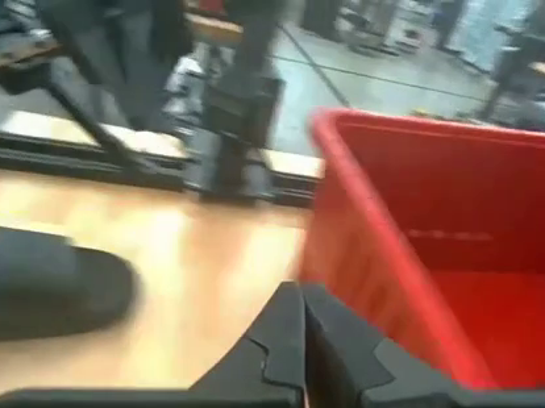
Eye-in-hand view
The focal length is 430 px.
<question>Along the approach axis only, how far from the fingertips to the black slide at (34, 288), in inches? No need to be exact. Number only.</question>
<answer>9</answer>
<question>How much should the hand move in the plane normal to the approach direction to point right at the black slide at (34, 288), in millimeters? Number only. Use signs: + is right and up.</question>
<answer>-207, -114</answer>
